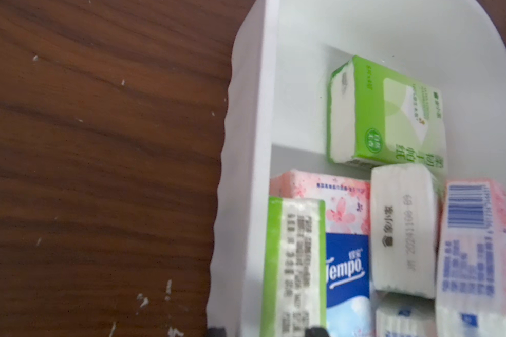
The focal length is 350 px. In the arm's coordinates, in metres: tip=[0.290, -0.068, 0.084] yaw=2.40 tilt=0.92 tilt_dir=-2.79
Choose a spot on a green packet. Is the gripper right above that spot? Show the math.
Green packet: at (386, 128)
Going straight down, the gripper lands at: (268, 331)
Error right in the picture ≈ 0.083 m
Error up in the picture ≈ 0.078 m
Picture right, in the arm's axes = (cos(yaw), sin(yaw)) = (cos(2.40), sin(2.40)) = (-0.737, 0.675)
Picture up, in the arm's axes = (-sin(yaw), cos(yaw)) = (-0.675, -0.737)
Move = error right × picture right + error up × picture up = 0.083 × (-0.737, 0.675) + 0.078 × (-0.675, -0.737) = (-0.114, -0.001) m
Goal = tip + move = (0.290, -0.068) + (-0.114, -0.001) = (0.176, -0.069) m
Length of the move = √((-0.114)² + (-0.001)²) = 0.114 m
Lined up (within 0.02 m)? 0.114 ≥ 0.02, so no
